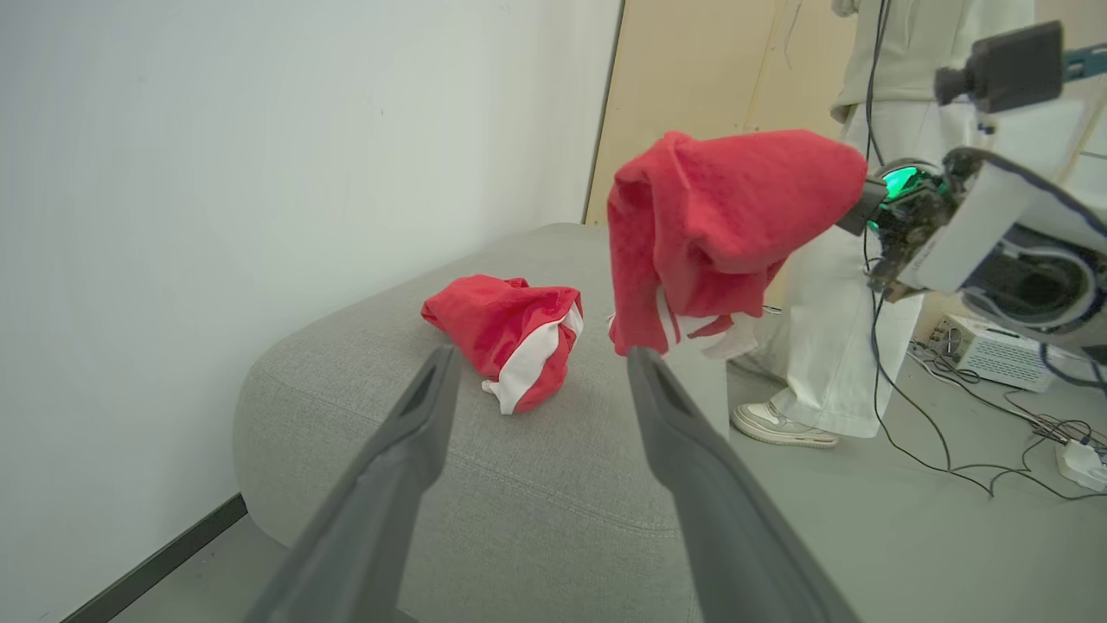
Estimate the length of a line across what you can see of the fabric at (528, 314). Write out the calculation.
Actual size ≈ 12.2 cm
Endpoints: (470, 362), (562, 287)
Apparent size = √((562 − 470)² + (362 − 287)²) = 119 px
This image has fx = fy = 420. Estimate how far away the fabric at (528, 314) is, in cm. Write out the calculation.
Depth = focal length × actual size ÷ apparent size = 420 × 12.2 ÷ 119 = 43.1 cm
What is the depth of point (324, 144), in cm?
57.6
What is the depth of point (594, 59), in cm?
147.1
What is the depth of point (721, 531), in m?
0.063
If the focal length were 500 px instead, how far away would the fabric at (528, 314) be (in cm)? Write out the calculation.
Depth = focal length × actual size ÷ apparent size = 500 × 12.2 ÷ 119 = 51.3 cm
